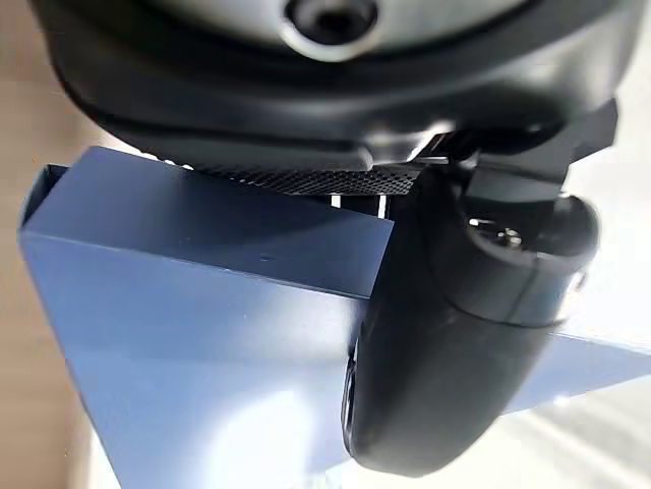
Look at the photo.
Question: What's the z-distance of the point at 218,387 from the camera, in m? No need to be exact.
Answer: 0.13 m

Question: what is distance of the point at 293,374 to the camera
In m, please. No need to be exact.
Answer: 0.13 m

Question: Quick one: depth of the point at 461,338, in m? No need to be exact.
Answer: 0.08 m

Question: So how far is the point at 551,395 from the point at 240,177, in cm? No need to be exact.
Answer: 18 cm

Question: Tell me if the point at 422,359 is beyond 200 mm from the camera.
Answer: No

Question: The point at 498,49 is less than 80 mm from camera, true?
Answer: Yes

